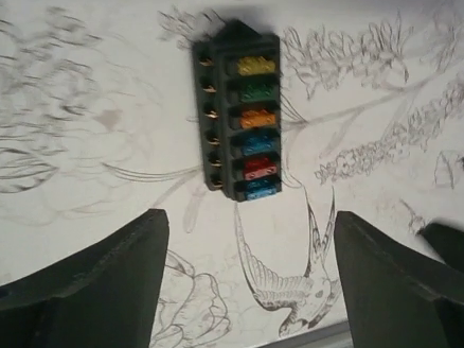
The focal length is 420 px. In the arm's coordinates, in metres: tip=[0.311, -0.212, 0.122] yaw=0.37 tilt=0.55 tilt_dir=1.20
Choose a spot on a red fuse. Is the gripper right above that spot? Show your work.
Red fuse: pixel (260, 167)
Spot straight below the gripper: (168, 115)
Error right in the picture ≈ 0.044 m
Error up in the picture ≈ -0.028 m
Picture right, in the arm's axes = (cos(yaw), sin(yaw)) = (cos(0.37), sin(0.37)) = (0.932, 0.362)
Picture up, in the arm's axes = (-sin(yaw), cos(yaw)) = (-0.362, 0.932)
Move = error right × picture right + error up × picture up = 0.044 × (0.932, 0.362) + (-0.028) × (-0.362, 0.932) = (0.051, -0.010) m
Target = tip + move = (0.311, -0.212) + (0.051, -0.010) = (0.362, -0.222) m
Length of the move = √(0.051² + (-0.010)²) = 0.052 m
Lined up (within 0.02 m)? 0.052 ≥ 0.02, so no
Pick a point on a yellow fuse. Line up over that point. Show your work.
Yellow fuse: pixel (250, 66)
Spot straight below the gripper: (168, 115)
Error right in the picture ≈ 0.038 m
Error up in the picture ≈ 0.032 m
Picture right, in the arm's axes = (cos(yaw), sin(yaw)) = (cos(0.37), sin(0.37)) = (0.932, 0.362)
Picture up, in the arm's axes = (-sin(yaw), cos(yaw)) = (-0.362, 0.932)
Move = error right × picture right + error up × picture up = 0.038 × (0.932, 0.362) + 0.032 × (-0.362, 0.932) = (0.024, 0.044) m
Target = tip + move = (0.311, -0.212) + (0.024, 0.044) = (0.335, -0.168) m
Length of the move = √(0.024² + 0.044²) = 0.050 m
Lined up already (within 0.02 m)? 0.050 ≥ 0.02, so no
